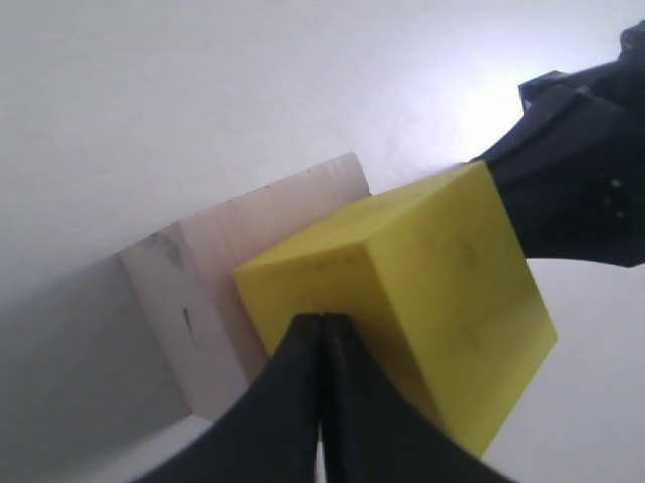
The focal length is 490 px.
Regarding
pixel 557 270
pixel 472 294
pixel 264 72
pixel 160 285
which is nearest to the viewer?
pixel 472 294

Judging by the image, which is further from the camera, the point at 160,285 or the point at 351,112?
the point at 351,112

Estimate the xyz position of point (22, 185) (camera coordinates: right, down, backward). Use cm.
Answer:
(-11.9, -1.3, -20.1)

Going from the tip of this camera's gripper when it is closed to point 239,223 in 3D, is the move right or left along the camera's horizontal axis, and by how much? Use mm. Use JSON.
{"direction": "left", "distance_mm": 28}

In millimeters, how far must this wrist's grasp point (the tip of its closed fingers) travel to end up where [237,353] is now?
47

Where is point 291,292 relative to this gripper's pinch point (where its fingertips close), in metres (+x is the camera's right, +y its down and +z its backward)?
(-0.009, -0.012, -0.011)

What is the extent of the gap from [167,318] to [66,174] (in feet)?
0.249

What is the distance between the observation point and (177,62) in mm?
249

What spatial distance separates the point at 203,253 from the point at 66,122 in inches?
4.21

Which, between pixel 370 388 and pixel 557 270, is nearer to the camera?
pixel 370 388

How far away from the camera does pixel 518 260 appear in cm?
14.3

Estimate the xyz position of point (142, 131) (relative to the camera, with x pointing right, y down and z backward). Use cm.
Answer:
(-8.3, -4.1, -23.2)

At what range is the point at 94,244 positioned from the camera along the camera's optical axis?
0.694 feet

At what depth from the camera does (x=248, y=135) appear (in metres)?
0.264

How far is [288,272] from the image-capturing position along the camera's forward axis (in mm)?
129

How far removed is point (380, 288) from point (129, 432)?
15.4 centimetres

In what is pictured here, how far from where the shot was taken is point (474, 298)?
4.91 inches

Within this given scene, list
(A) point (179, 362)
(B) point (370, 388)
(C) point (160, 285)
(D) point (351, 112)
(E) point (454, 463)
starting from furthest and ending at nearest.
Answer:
1. (D) point (351, 112)
2. (A) point (179, 362)
3. (C) point (160, 285)
4. (B) point (370, 388)
5. (E) point (454, 463)

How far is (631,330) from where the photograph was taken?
45.8cm

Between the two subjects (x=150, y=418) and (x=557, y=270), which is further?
(x=557, y=270)

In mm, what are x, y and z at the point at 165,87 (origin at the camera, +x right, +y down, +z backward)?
(-75, -64, -243)

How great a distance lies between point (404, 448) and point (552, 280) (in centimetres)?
37.9

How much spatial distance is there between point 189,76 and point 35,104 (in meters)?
0.072

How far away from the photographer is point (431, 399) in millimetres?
108

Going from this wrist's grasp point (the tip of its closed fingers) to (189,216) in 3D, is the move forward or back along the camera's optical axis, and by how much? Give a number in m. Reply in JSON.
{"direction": "forward", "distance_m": 0.035}

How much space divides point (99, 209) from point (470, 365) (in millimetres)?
167

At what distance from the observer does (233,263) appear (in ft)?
0.523
